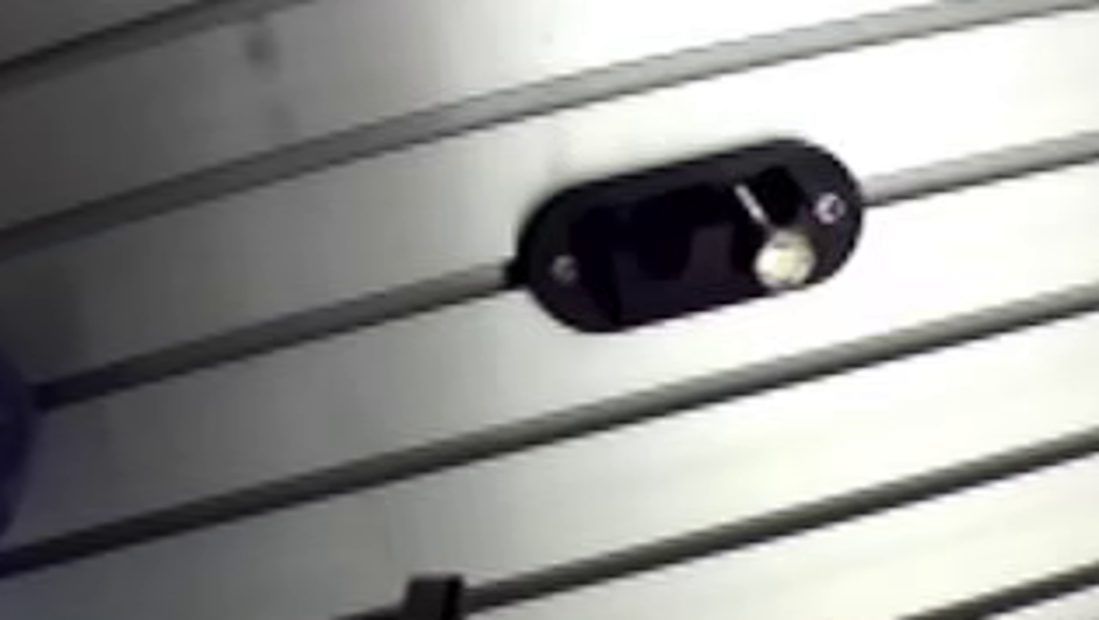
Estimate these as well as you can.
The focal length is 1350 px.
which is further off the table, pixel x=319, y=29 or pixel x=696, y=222 pixel x=696, y=222
